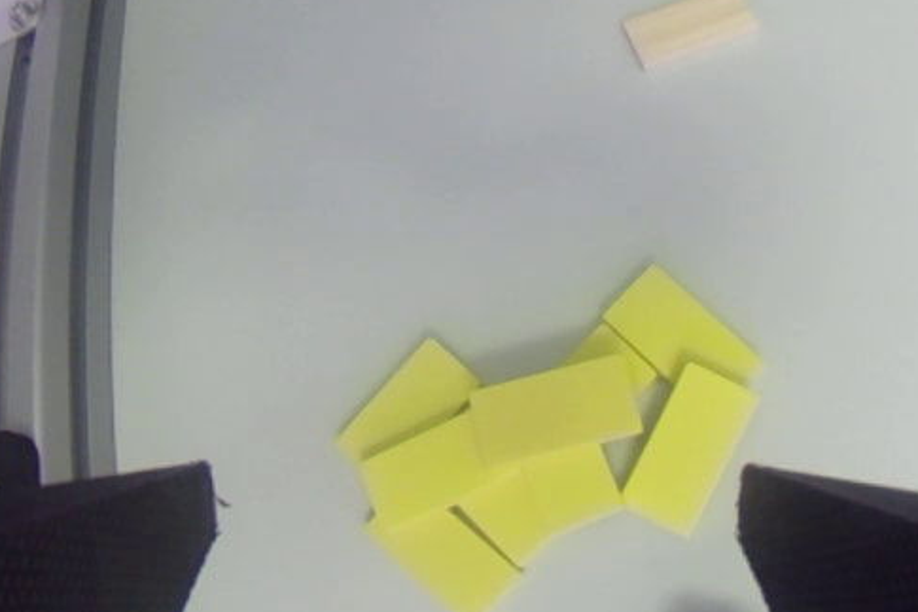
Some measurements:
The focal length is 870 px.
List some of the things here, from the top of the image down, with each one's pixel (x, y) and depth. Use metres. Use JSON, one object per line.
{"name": "yellow block", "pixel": [655, 317], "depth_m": 0.235}
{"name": "yellow block", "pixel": [430, 385], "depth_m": 0.244}
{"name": "yellow block", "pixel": [591, 402], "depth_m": 0.220}
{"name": "yellow block", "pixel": [686, 453], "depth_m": 0.217}
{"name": "yellow block", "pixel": [438, 468], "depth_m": 0.230}

